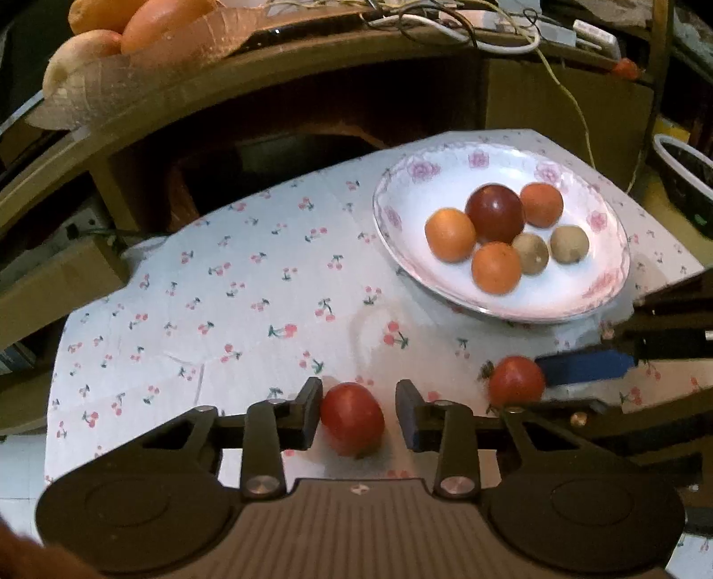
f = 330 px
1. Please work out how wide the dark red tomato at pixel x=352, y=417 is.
3 centimeters.
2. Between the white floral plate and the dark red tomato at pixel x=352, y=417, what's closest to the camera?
The dark red tomato.
